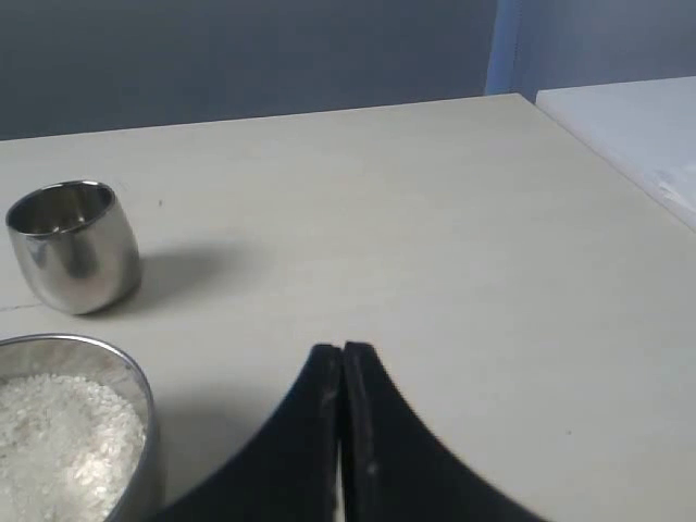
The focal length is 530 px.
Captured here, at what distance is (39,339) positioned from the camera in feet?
0.898

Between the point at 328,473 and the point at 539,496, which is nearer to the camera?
the point at 328,473

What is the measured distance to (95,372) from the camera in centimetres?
28.0

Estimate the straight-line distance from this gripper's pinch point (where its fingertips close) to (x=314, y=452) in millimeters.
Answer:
46

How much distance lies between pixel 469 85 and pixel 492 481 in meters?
0.802

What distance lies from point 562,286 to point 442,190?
0.153m

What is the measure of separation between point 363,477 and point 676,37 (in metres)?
1.208

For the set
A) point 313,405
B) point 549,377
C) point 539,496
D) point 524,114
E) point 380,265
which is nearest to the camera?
point 313,405

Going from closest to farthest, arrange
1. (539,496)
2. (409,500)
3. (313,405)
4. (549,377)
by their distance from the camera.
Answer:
1. (409,500)
2. (313,405)
3. (539,496)
4. (549,377)

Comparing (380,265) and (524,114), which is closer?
(380,265)

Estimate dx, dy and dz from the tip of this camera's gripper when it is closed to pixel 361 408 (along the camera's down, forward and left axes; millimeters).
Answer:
(-4, -32, -3)

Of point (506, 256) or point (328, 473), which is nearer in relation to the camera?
point (328, 473)

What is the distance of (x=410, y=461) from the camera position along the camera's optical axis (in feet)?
0.238

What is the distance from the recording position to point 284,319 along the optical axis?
0.374m

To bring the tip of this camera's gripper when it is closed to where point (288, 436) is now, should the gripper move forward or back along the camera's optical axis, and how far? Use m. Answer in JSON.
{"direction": "back", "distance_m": 0.042}

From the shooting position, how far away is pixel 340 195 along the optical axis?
0.504 metres

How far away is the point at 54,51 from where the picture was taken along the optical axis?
0.791 metres

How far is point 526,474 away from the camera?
27.9 cm

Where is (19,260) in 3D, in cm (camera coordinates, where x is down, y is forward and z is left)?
(1.4, 35.5, 21.4)

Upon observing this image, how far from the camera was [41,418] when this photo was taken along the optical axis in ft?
0.873

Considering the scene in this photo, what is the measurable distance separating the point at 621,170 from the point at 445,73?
0.471 meters

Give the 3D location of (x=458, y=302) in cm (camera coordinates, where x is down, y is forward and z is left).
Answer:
(4.5, 38.2, -8.0)

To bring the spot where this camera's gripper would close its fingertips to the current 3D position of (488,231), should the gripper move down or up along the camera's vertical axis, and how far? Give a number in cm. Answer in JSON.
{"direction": "up", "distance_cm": 3.9}

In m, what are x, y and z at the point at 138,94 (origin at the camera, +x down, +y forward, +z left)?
(-0.230, 0.852, 0.328)

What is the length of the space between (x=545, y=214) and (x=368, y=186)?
0.162m

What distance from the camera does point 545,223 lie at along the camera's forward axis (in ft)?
1.494

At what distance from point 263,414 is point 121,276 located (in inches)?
5.74
